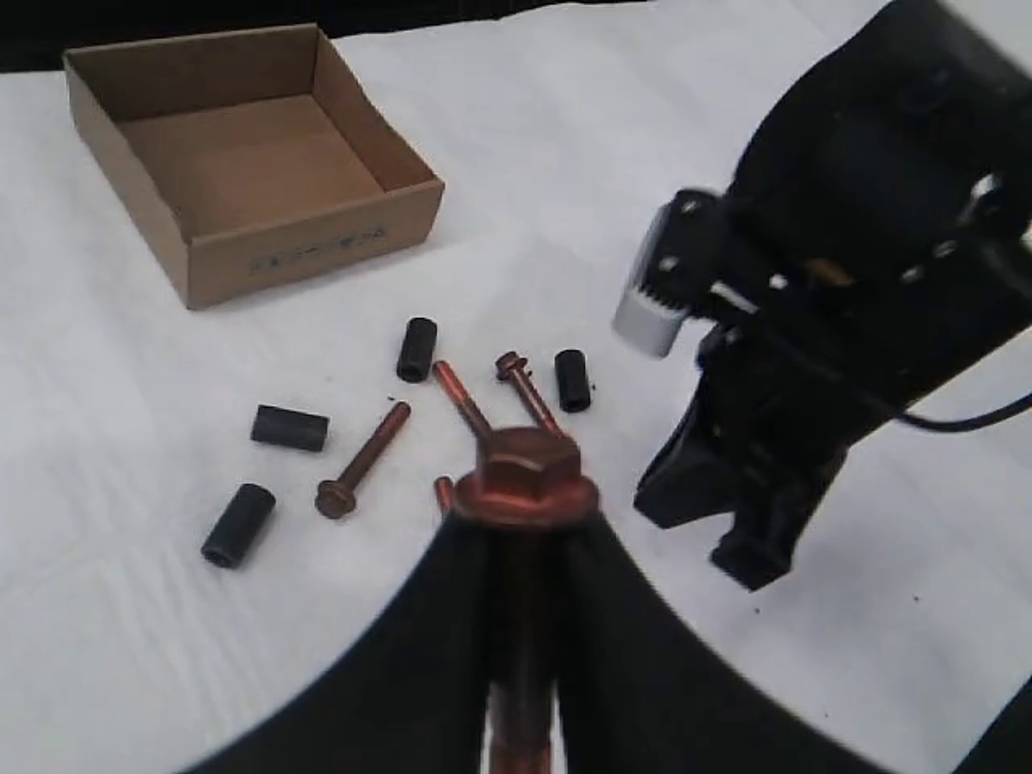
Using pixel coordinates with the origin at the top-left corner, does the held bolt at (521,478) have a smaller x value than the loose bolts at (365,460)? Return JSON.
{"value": "no"}
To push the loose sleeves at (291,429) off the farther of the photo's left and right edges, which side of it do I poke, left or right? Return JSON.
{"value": "left"}
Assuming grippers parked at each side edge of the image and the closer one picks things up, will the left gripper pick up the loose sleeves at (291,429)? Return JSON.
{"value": "yes"}
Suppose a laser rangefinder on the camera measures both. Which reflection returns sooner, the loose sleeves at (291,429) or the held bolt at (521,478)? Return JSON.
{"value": "the held bolt"}
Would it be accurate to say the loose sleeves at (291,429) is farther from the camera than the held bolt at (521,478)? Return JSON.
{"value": "yes"}
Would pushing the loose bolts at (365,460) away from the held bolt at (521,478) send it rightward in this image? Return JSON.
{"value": "no"}
